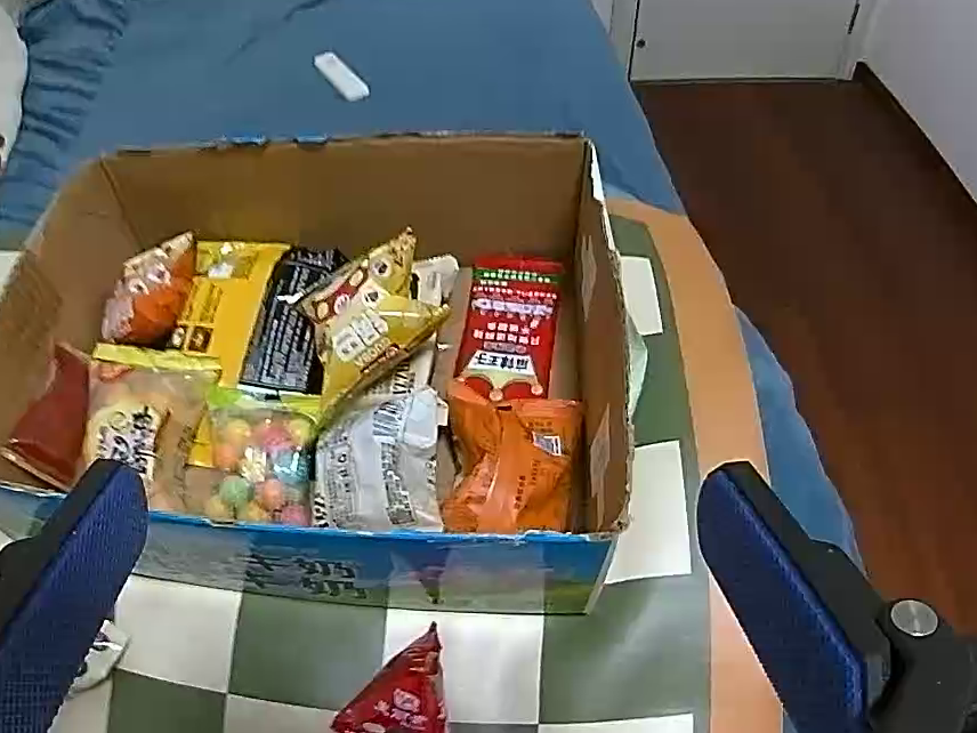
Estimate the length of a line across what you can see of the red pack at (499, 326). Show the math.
Physical size ≈ 5.5 cm
Endpoints: (465, 322), (555, 334)
Size in the image = sqrt((555 - 465)^2 + (334 - 322)^2) = 91 px
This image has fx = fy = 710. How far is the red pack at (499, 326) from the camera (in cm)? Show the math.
Depth = focal length * physical size / size in the image = 710 * 5.5 / 91 = 42.9 cm
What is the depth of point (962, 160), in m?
1.530
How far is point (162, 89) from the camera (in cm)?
128.4
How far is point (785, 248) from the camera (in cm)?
152.9
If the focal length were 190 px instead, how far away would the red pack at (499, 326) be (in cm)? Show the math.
Depth = focal length * physical size / size in the image = 190 * 5.5 / 91 = 11.5 cm
